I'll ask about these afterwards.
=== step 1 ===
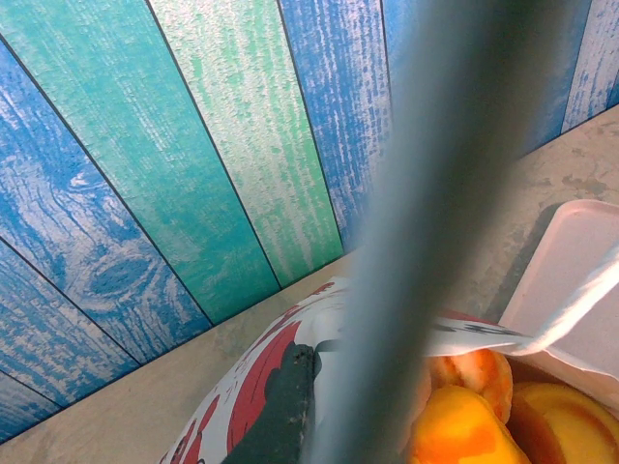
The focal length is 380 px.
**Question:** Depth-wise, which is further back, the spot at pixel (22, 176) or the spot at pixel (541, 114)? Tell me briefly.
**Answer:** I'd go with the spot at pixel (541, 114).

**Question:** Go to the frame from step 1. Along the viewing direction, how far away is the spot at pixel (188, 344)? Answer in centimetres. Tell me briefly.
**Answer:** Its depth is about 43.3 cm.

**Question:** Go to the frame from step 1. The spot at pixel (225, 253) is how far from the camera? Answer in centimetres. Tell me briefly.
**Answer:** 41.7 cm.

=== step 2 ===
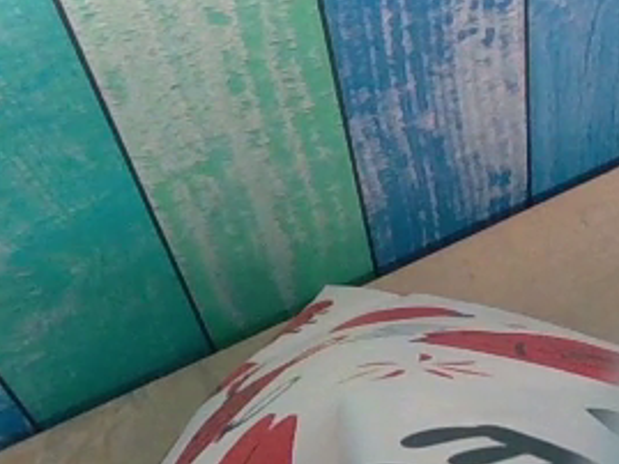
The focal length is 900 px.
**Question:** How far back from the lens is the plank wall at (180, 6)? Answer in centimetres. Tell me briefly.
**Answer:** I'd estimate 33.7 cm.

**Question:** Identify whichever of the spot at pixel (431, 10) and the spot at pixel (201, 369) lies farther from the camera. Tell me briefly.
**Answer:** The spot at pixel (201, 369) is the farther one.

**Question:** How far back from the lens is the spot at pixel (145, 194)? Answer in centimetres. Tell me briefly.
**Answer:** 39.0 cm, roughly.

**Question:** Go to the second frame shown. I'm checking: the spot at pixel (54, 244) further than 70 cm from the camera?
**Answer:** no

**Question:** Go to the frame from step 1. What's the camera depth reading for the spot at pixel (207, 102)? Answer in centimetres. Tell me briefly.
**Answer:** Depth: 32.1 cm.

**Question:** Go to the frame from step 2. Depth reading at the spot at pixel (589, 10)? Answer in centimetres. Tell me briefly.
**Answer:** Close to 41.9 cm.

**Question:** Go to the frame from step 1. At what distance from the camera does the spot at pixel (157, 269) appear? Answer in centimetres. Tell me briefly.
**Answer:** Depth: 39.1 cm.

